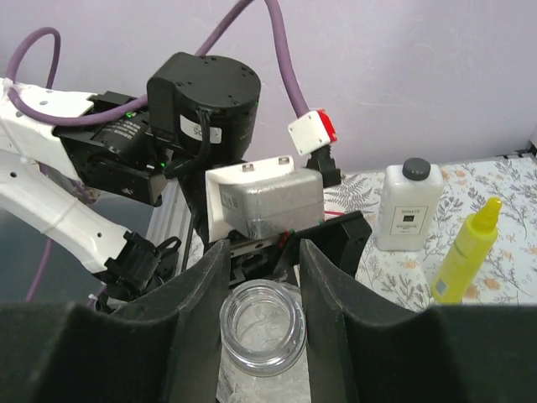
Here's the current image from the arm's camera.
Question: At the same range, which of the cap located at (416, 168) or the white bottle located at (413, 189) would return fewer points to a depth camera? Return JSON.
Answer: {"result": "the cap"}

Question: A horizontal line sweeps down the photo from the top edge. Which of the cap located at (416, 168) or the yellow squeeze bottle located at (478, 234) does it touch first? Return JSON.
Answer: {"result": "the cap"}

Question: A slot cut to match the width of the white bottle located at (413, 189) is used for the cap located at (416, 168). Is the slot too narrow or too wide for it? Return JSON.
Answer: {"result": "too wide"}

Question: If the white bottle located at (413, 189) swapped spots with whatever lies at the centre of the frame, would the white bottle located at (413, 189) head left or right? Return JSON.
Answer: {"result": "left"}

